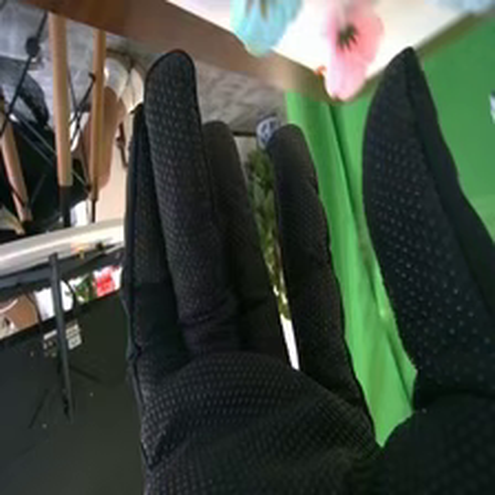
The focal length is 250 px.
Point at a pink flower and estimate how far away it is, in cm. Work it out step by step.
Location: (354, 32)
Endpoints: (330, 49), (376, 49)
Size in the image = 376 − 330 = 46 px
True size ≈ 3.0 cm
Distance = focal length × true size ÷ size in the image = 250 × 3.0 ÷ 46 = 16.3 cm
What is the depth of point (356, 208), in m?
1.130
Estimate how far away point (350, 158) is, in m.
1.131
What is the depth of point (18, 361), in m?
0.545
